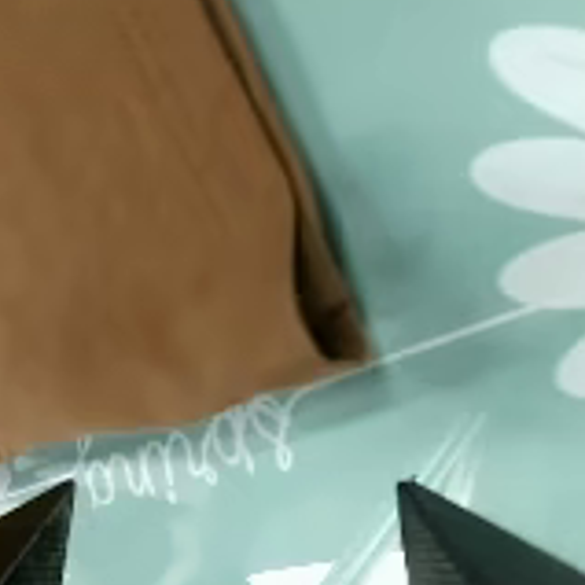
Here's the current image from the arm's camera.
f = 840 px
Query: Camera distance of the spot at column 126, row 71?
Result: 0.195 m from the camera.
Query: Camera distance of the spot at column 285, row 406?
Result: 0.214 m from the camera.
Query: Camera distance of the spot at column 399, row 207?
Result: 0.176 m from the camera.
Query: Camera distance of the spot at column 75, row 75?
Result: 0.202 m from the camera.
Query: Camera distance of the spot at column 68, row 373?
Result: 0.249 m from the camera.
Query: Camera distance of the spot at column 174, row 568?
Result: 0.267 m from the camera.
